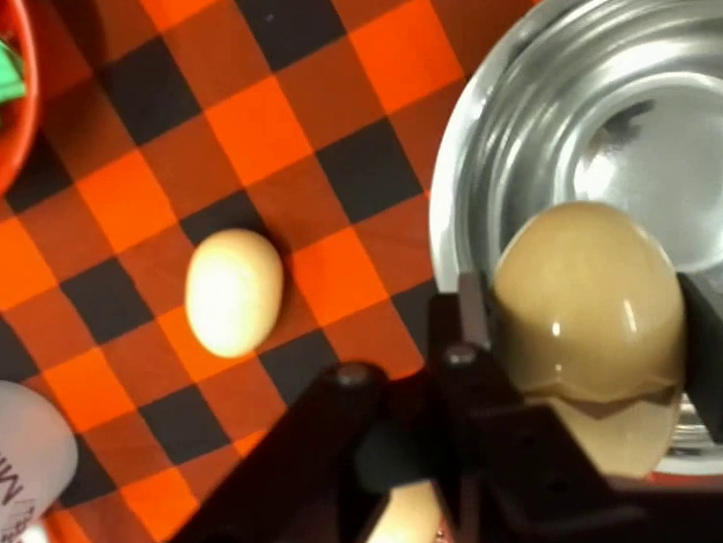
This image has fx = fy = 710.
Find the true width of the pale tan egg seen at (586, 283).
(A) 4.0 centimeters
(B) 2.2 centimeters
A
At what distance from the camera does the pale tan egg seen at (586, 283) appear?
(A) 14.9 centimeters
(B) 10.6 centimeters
A
